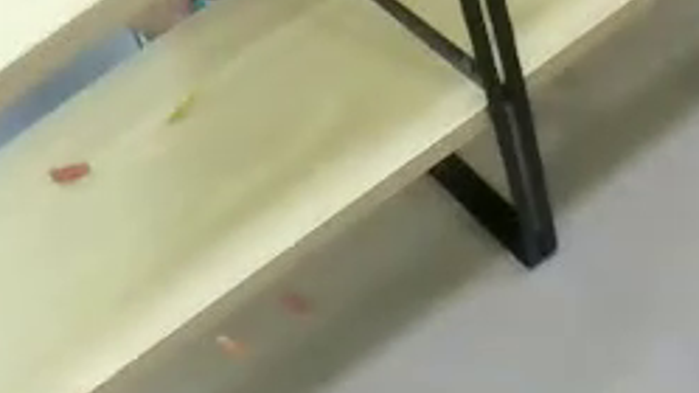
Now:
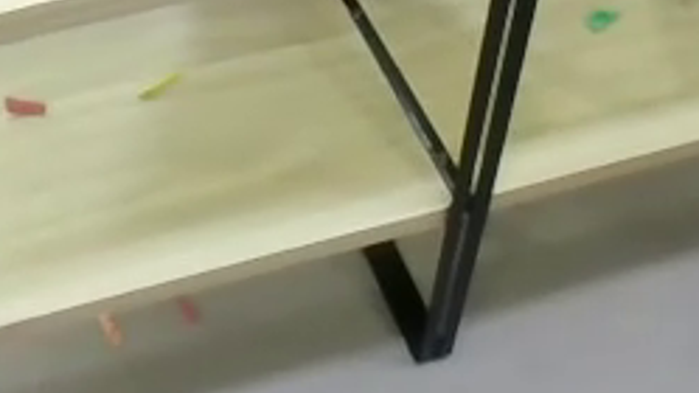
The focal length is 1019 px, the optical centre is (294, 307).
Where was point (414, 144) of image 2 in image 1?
[433, 60]
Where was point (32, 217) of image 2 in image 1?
[109, 267]
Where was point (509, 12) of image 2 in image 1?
out of view
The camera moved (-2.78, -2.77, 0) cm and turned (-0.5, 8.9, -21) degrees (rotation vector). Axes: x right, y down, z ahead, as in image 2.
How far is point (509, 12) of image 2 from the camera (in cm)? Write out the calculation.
Match in image 1: out of view, so can't triangulate
Depth by eye ~ 40.6 cm
